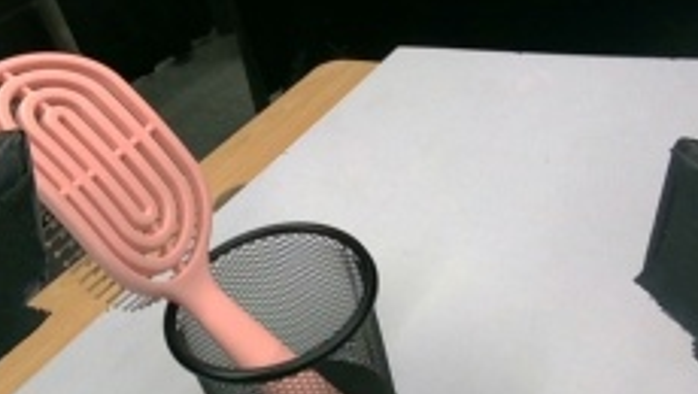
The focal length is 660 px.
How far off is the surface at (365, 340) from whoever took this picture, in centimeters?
26.4 centimeters
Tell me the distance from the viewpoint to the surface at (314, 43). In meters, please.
1.542 meters
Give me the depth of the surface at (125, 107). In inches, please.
11.1 inches
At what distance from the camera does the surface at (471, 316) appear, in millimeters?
372 millimeters
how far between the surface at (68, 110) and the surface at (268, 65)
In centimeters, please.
136.6 centimeters
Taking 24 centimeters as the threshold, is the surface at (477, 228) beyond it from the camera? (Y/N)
Y
